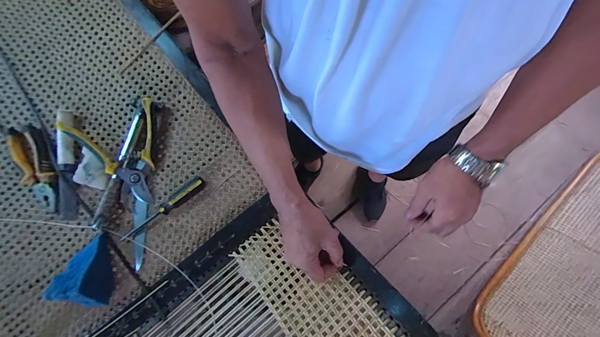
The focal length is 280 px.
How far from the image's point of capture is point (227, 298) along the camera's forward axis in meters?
0.47

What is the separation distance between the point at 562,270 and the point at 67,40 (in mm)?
1709

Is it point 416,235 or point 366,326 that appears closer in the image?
point 366,326

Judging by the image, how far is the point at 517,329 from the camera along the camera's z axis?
1049mm

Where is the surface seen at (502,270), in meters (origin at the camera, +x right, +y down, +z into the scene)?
(0.851, 0.429, 1.189)

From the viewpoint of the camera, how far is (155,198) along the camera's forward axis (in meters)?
0.50

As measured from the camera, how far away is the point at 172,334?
0.46 metres

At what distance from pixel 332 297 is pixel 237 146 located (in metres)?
0.30

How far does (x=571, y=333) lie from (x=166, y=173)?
1413mm

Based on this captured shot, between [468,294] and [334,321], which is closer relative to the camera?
[334,321]

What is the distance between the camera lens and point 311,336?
0.41 meters

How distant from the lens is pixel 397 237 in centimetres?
123.7

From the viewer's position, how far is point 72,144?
0.49 metres

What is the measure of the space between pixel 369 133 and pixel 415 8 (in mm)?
184

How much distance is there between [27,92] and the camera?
0.51 m

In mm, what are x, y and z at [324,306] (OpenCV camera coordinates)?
(38, 209, 427)

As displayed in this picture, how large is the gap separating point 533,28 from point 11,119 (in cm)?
75.2

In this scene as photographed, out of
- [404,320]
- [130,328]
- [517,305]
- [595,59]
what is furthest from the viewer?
[517,305]

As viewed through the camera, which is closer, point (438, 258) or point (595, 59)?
point (595, 59)

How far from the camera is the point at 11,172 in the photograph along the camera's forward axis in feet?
1.60

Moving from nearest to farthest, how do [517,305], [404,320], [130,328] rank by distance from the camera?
1. [404,320]
2. [130,328]
3. [517,305]

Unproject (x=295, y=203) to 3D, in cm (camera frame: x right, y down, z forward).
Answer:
(-0.7, 4.9, 39.3)

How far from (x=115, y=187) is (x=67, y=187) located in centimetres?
8.4
